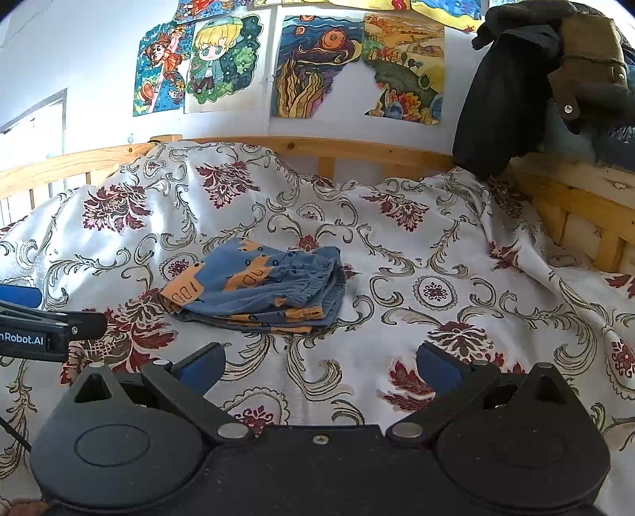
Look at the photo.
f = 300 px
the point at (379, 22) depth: 0.656 metres.
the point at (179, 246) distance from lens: 0.471 metres.
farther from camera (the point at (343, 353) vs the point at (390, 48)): The point at (390, 48).
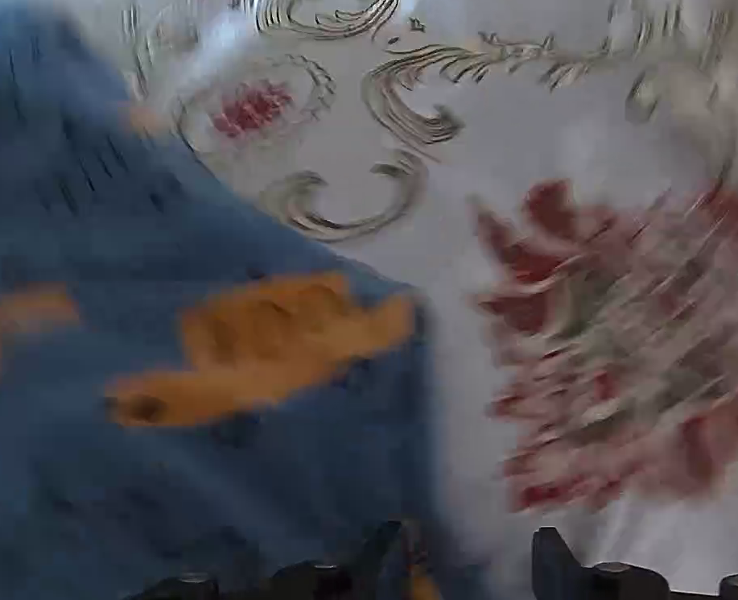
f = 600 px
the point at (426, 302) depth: 0.200 metres.
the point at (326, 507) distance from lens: 0.141 metres.
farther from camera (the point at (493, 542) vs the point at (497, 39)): The point at (497, 39).
